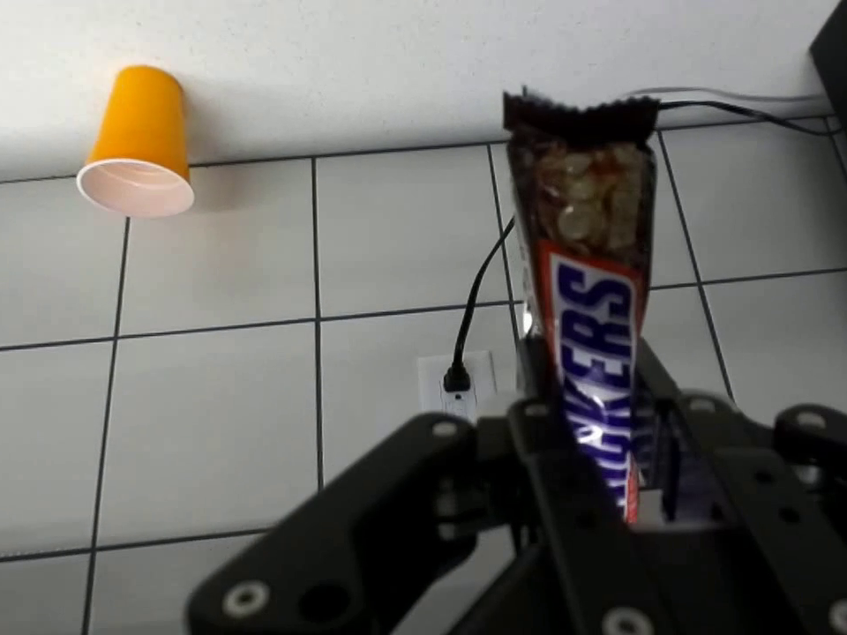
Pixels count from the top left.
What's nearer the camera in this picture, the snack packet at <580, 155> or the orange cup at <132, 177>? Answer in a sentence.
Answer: Out of the snack packet at <580, 155> and the orange cup at <132, 177>, closest to the camera is the snack packet.
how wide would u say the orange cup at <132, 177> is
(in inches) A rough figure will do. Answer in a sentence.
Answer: From the image, the width of the orange cup at <132, 177> is estimated at 3 inches.
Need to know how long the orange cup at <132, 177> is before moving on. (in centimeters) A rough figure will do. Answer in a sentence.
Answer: From one end to the other, the orange cup at <132, 177> is roughly 13 centimeters.
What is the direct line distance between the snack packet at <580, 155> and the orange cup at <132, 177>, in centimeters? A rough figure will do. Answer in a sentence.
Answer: The estimated distance from the orange cup at <132, 177> to the snack packet at <580, 155> is 56 centimeters.
